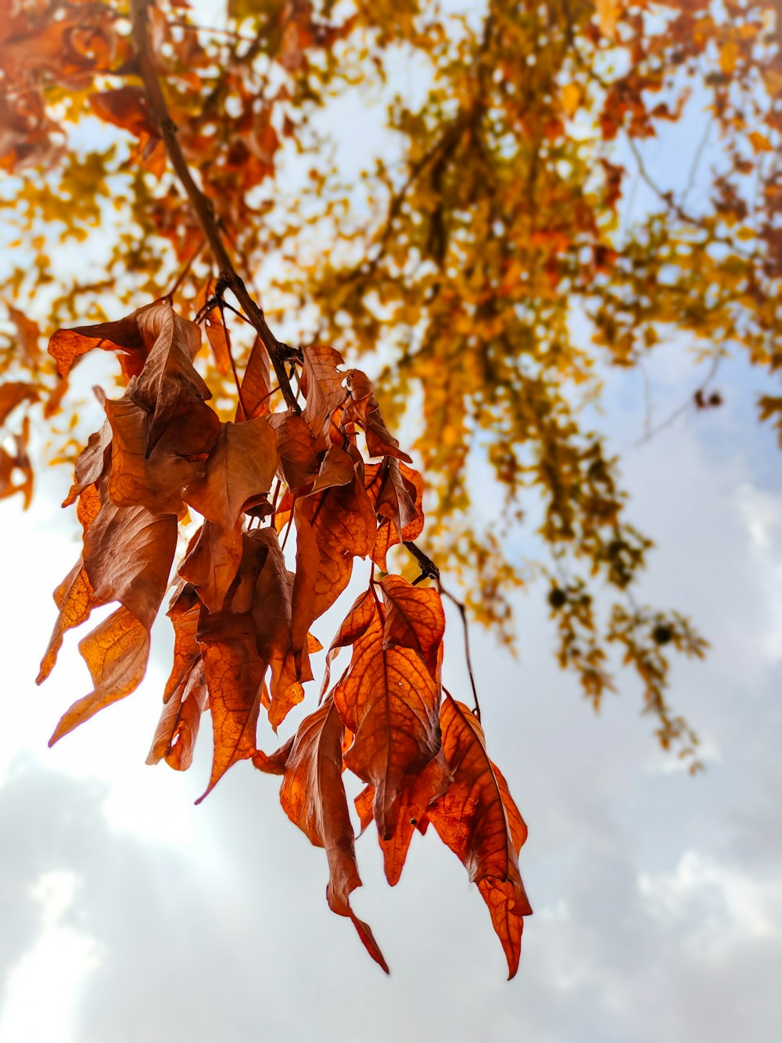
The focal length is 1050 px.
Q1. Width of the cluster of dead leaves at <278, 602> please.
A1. 0.128 meters

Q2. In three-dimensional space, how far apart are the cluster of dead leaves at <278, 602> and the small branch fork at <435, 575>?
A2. 0.059 meters

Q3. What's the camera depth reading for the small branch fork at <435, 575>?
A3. 0.340 meters

